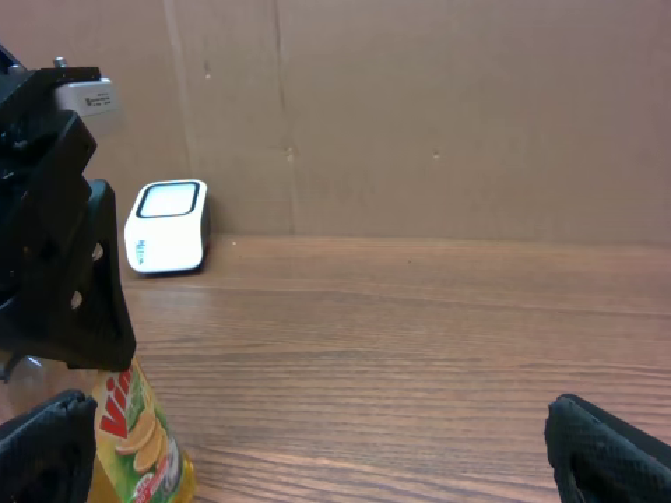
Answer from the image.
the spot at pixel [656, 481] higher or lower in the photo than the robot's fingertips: lower
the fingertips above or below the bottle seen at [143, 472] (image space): above
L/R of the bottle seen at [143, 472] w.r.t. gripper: left
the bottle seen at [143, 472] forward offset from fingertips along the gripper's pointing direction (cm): 7
